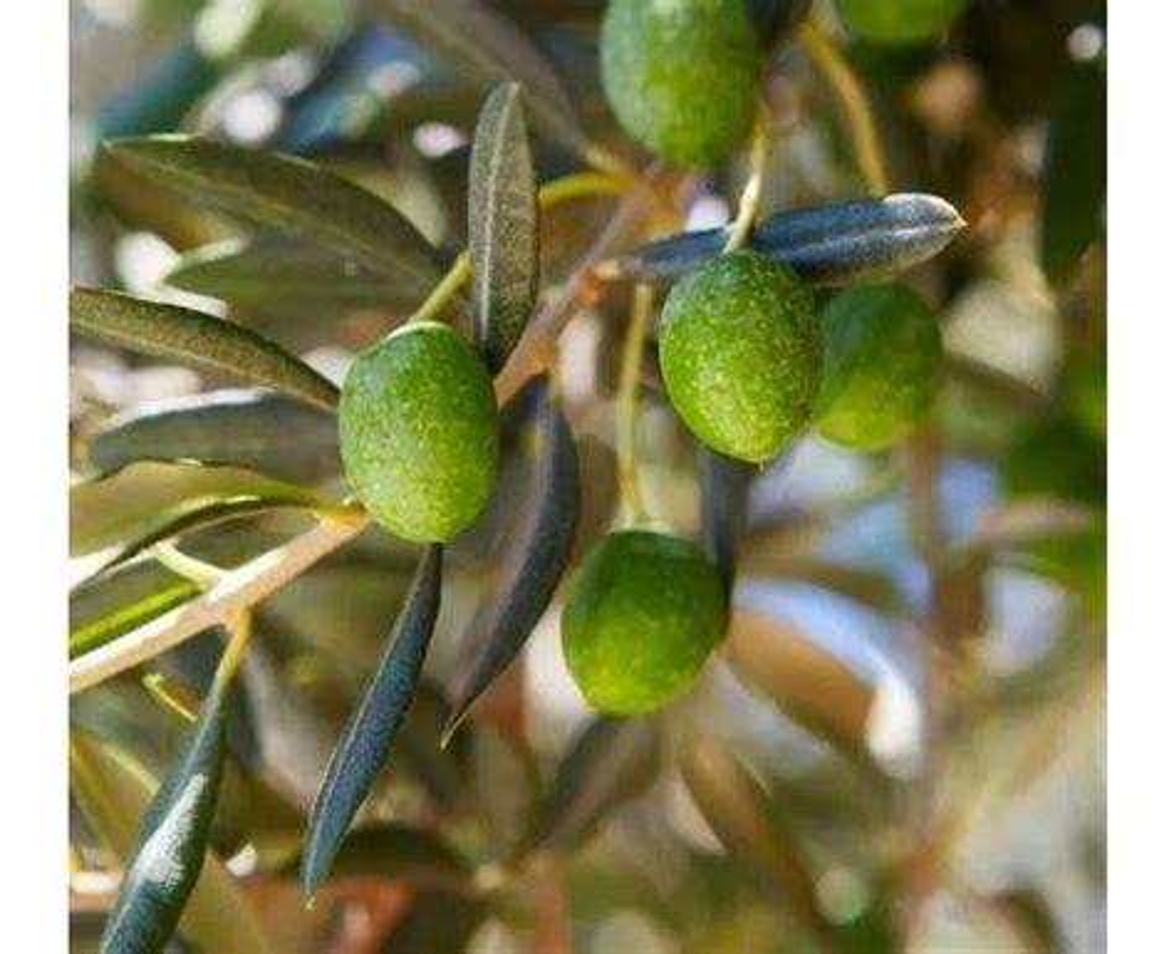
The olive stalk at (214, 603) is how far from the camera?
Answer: About 37.1 centimeters from the camera.
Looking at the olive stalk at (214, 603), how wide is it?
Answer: 0.4 centimeters wide.
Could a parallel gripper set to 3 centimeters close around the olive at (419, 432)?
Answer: yes
